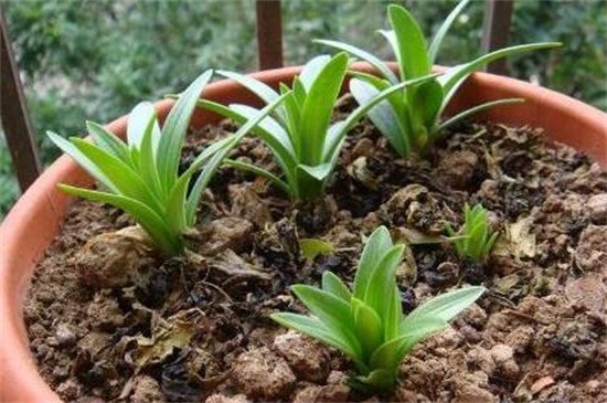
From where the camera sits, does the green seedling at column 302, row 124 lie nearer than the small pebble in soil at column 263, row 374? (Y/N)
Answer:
N
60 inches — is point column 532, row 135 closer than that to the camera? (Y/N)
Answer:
Y
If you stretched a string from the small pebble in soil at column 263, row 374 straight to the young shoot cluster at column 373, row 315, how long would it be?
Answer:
2.1 inches
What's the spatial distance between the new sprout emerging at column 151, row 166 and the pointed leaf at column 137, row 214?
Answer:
0.9 inches
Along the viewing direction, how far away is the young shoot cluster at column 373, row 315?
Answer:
21.6 inches
